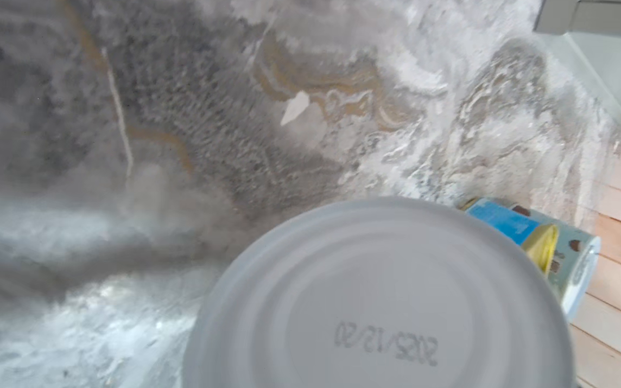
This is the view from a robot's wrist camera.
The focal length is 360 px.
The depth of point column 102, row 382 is 4.9 in.
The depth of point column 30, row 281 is 4.1 in.
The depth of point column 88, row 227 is 4.2 in.
